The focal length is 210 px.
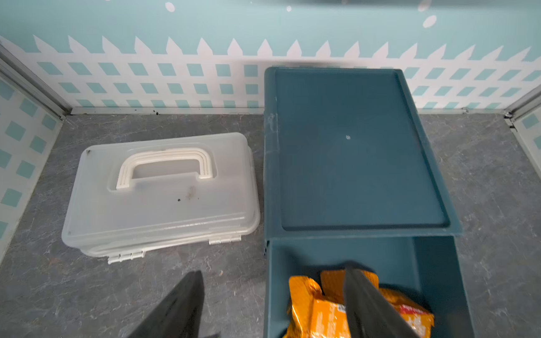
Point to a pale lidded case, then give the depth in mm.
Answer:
(161,192), 295 mm

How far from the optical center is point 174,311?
72 millimetres

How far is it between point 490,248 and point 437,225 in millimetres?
358

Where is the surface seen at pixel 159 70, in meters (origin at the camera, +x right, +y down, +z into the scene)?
(-0.239, -0.200, 0.447)

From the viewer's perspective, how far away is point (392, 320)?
6.6cm

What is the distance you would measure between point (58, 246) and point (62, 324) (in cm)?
12.3

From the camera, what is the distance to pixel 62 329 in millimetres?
333

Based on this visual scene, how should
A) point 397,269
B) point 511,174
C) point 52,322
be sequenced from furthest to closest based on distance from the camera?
point 511,174, point 52,322, point 397,269

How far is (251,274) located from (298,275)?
0.540 ft

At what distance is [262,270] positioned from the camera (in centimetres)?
38.1

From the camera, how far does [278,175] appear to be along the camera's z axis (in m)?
0.215

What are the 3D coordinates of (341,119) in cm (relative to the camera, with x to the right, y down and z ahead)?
(8.4, -5.5, 24.8)

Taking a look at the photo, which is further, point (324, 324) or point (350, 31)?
point (350, 31)

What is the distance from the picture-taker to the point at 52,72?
1.447ft

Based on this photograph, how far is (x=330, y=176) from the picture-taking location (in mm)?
219

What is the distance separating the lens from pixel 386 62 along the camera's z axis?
0.458m

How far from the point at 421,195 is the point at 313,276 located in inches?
5.58

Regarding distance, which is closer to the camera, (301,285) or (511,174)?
(301,285)
